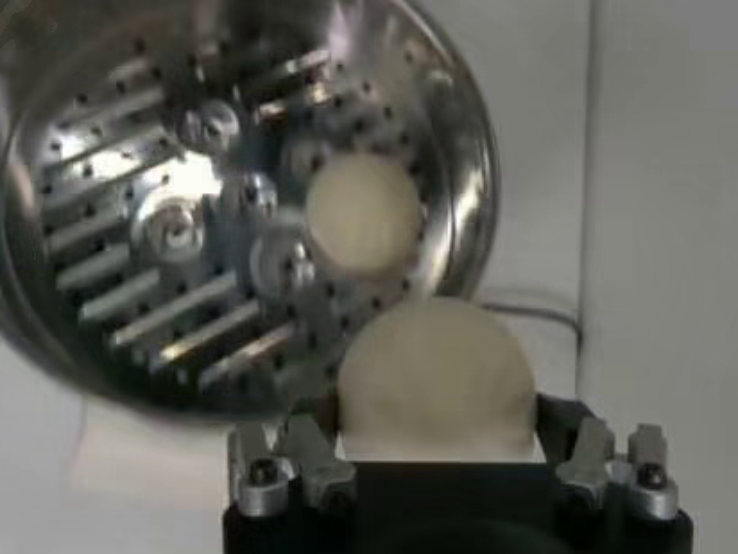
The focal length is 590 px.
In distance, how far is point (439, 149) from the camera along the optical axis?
0.393 metres

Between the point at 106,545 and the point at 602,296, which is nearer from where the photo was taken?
the point at 106,545

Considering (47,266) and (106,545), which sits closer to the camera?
(47,266)

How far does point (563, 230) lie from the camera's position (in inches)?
23.79

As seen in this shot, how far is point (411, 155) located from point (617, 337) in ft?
0.887

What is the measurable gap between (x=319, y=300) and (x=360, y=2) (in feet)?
0.647

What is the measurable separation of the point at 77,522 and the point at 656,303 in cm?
49.2

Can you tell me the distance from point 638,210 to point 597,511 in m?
0.451

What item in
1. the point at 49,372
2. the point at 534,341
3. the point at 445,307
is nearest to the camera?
the point at 445,307

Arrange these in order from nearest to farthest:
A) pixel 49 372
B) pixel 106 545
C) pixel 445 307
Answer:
pixel 445 307 → pixel 49 372 → pixel 106 545

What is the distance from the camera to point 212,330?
1.215 ft

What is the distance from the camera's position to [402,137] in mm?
416

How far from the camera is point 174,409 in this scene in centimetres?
35.3

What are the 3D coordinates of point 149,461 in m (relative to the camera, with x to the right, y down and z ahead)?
(-0.109, 0.092, 0.302)

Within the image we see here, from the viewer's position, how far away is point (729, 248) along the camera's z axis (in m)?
0.412

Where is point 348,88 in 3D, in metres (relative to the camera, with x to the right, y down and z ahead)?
(-0.014, -0.135, 0.421)

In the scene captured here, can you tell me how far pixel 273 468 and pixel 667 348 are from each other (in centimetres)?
40.0

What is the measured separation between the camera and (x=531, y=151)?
0.619 meters

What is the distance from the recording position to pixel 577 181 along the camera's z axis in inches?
24.54

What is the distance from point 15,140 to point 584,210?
1.675 feet

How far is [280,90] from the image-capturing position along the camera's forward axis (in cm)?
41.3

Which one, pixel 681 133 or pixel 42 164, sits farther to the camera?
pixel 681 133

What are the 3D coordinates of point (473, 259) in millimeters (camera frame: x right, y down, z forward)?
(62, -11, 344)
